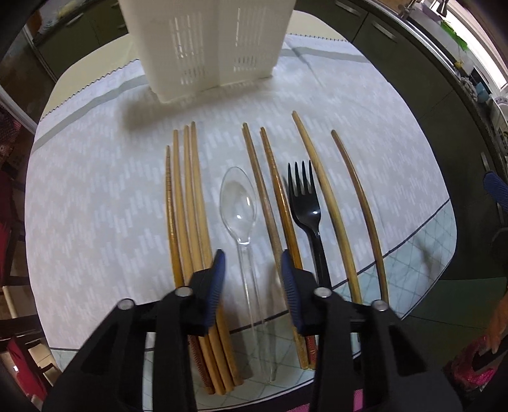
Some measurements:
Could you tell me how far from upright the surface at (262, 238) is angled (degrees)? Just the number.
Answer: 90
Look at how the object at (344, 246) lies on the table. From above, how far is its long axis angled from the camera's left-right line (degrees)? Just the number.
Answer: 73
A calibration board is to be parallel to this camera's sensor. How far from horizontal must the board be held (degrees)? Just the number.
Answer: 14
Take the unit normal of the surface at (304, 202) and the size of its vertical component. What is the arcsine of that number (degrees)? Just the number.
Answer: 89
